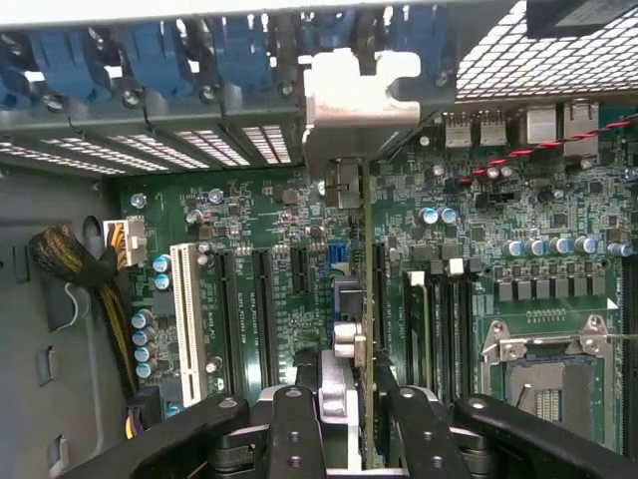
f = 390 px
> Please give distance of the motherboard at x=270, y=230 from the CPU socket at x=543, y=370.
17.1 cm.
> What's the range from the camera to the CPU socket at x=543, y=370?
21.7 cm.
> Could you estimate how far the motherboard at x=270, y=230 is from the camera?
21.2 cm.
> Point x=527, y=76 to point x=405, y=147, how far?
7.0 cm.
